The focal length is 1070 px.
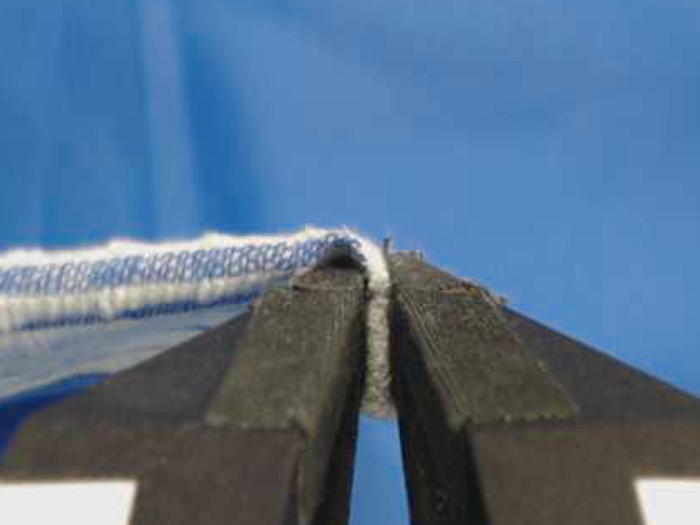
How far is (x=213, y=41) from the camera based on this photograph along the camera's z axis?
1.098 ft

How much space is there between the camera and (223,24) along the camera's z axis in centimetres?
33.7

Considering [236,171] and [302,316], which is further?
[236,171]

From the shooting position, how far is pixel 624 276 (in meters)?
0.315

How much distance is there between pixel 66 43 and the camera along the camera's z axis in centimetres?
33.0

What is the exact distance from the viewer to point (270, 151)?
32.1 centimetres

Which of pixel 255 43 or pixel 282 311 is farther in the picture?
pixel 255 43

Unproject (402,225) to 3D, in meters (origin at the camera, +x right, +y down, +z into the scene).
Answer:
(0.015, -0.011, 0.315)

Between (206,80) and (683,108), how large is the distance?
0.493 feet

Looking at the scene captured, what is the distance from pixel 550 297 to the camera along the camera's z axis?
0.310m

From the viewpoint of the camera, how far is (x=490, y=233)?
1.039 feet

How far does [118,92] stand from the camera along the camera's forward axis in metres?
0.325

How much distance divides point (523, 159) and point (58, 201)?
0.139m

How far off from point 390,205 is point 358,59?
0.051 metres

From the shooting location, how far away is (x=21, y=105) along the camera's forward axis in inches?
12.60

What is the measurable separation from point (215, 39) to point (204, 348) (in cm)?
24.3

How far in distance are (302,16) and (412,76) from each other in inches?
1.60

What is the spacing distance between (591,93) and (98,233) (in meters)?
0.158

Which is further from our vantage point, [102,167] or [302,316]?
[102,167]

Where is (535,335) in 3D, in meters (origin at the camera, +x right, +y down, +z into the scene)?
(0.019, 0.007, 0.110)

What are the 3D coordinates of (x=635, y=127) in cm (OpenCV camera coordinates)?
(8.9, -4.2, 33.5)
